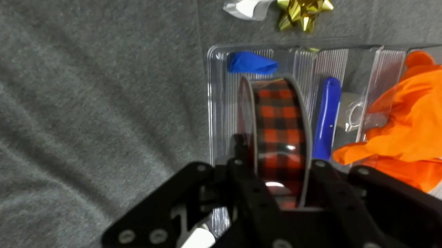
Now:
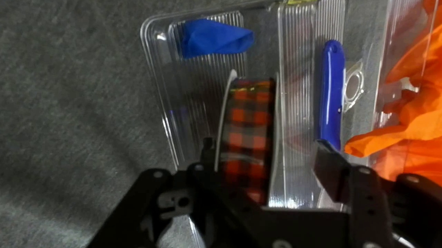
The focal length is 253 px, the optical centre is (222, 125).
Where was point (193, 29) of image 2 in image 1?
[239, 56]
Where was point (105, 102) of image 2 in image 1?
[180, 90]
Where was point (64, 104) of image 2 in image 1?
[159, 87]
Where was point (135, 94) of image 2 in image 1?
[197, 89]
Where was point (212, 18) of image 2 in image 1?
[253, 51]
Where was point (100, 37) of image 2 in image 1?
[186, 53]
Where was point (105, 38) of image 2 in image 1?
[189, 54]
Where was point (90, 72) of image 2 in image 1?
[176, 71]
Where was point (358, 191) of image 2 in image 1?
on the gripper
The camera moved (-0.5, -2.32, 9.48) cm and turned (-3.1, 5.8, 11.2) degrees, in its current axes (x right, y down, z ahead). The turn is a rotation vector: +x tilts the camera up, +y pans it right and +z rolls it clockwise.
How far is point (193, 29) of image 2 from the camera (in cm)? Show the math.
Same point in image 1: (239, 56)
Lens distortion: small
With the camera's turn undone = (239, 56) rotated by (3.1, -5.8, -11.2) degrees = (198, 42)
Shift in y = 42 - 29 = 13 px
Pixels from centre = 42 - 125 = -83 px
Depth = (focal length * move down - pixels from centre * move ahead) / shift = (253 * (-2.32) - (-83) * 9.48) / 13 = (-586.96 - (-786.84)) / 13 = 199.88 / 13 = 15.4 cm
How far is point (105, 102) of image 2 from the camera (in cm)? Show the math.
Same point in image 1: (180, 90)
Lens distortion: small
With the camera's turn undone = (180, 90) rotated by (3.1, -5.8, -11.2) degrees = (145, 87)
Shift in x = 145 - 105 = 40 px
Pixels from centre = 145 - 222 = -77 px
Depth = (focal length * move right - pixels from centre * move ahead) / shift = (253 * (-0.5) - (-77) * 9.48) / 40 = (-126.5 - (-729.96)) / 40 = 603.46 / 40 = 15.1 cm
